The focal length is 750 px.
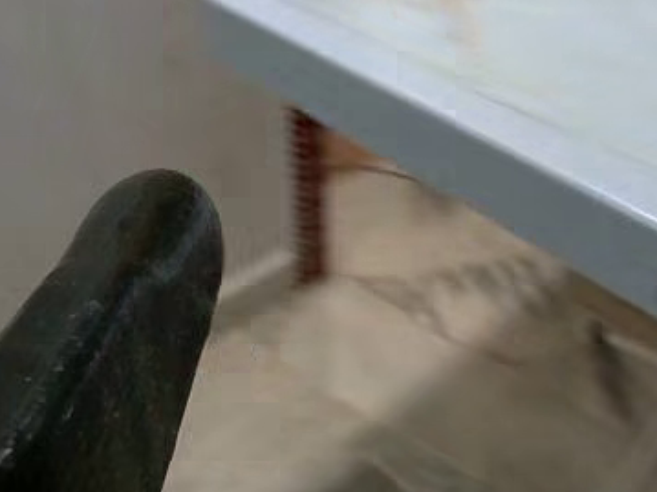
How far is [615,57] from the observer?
370mm

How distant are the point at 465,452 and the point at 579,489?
0.493 ft

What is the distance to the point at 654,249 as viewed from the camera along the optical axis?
269 mm

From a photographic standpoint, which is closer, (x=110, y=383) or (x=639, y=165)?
(x=110, y=383)

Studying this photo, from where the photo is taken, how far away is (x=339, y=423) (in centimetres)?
103.1

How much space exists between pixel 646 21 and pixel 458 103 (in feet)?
0.52

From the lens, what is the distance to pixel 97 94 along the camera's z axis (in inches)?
33.75

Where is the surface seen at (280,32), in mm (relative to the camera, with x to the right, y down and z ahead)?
(-25, -113, 390)

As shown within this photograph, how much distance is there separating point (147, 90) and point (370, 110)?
59.2cm

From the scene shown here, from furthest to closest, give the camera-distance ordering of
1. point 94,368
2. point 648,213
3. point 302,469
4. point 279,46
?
point 302,469, point 279,46, point 648,213, point 94,368

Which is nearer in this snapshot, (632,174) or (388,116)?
(632,174)

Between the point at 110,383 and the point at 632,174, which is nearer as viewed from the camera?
the point at 110,383

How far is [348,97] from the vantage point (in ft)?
1.21

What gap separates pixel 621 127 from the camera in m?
0.32

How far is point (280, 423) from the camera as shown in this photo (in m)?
1.03

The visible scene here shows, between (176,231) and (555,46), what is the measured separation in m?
0.34

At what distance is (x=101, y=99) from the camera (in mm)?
863

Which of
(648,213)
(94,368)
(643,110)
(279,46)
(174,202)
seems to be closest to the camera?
(94,368)

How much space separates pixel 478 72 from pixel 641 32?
0.11 meters

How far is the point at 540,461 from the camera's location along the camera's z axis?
975 millimetres

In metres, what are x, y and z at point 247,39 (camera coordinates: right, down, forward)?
(-0.045, -0.115, 0.414)

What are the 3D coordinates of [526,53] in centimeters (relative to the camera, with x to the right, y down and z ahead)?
(10.1, -9.9, 37.2)
